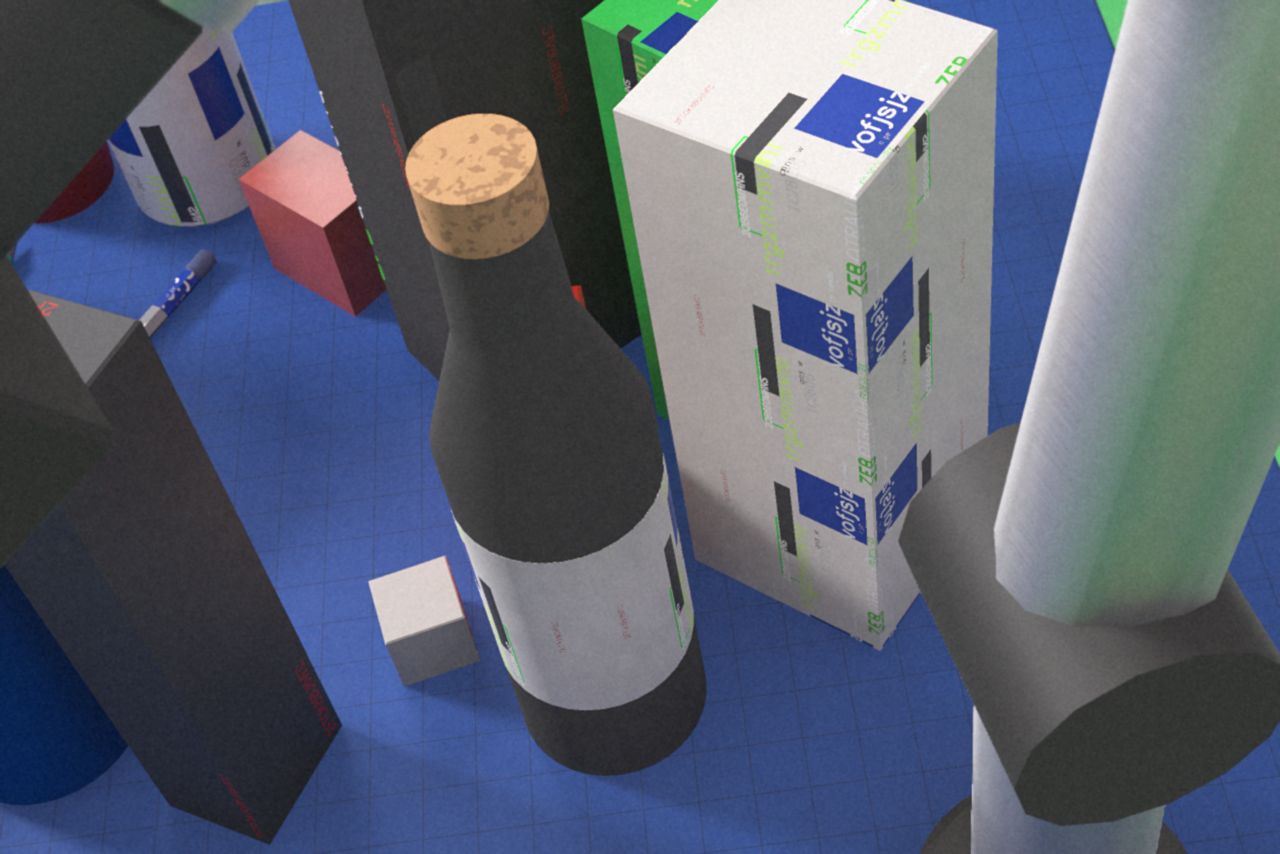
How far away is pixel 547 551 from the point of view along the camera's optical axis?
0.479 m

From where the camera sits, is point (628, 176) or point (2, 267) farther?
point (628, 176)

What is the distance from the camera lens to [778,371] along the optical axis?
0.507 metres

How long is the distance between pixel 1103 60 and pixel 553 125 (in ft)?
0.900

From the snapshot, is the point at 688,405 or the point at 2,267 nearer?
the point at 2,267

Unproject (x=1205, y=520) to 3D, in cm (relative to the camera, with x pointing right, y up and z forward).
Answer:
(10.1, -1.7, 32.9)

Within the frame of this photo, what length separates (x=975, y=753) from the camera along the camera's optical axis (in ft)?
1.418

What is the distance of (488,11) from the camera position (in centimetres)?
54.8

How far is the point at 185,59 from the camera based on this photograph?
694 mm

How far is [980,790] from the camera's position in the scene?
0.432 meters

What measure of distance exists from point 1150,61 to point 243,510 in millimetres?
453

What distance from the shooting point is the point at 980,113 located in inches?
18.87

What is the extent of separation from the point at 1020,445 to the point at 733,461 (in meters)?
0.211

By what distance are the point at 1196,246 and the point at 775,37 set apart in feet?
0.701

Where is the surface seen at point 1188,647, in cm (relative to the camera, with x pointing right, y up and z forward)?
(10.3, -4.2, 34.6)

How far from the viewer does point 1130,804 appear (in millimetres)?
384

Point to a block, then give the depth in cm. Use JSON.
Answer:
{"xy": [314, 222], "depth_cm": 67.9}

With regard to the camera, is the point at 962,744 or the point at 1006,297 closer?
the point at 962,744
